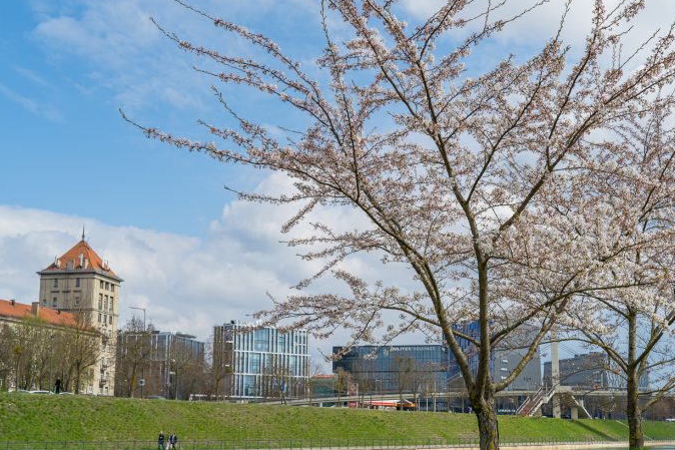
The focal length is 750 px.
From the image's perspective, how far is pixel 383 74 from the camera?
1349 centimetres

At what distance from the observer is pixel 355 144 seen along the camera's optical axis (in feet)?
43.7

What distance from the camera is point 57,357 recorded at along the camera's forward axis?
79.1 metres

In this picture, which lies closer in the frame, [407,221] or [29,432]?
[407,221]

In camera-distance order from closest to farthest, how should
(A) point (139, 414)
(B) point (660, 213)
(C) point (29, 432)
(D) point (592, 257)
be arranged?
(D) point (592, 257), (B) point (660, 213), (C) point (29, 432), (A) point (139, 414)

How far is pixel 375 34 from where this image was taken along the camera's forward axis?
40.4 feet

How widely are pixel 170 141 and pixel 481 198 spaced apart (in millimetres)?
6627

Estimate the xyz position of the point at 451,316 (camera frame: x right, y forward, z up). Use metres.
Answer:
(2.56, 16.78, -2.04)

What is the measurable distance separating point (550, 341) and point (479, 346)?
2419mm

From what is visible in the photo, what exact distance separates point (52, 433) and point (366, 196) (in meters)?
41.6

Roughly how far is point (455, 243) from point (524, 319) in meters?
2.17

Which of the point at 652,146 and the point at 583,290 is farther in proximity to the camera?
the point at 652,146

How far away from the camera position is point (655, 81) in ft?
38.8

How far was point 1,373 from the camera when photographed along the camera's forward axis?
268 ft

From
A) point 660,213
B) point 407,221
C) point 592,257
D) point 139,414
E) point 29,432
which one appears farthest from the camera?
point 139,414

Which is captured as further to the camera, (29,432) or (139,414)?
(139,414)

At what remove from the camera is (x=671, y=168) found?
18828 mm

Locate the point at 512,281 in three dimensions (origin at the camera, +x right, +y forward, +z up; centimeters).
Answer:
(399, 1692, -128)

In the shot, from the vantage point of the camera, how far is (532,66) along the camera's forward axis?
12.7 meters

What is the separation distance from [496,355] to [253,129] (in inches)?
404

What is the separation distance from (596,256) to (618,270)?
2.39ft

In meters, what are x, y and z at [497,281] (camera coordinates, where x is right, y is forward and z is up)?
(3.75, 17.41, -1.31)

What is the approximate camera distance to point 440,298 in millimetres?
15488
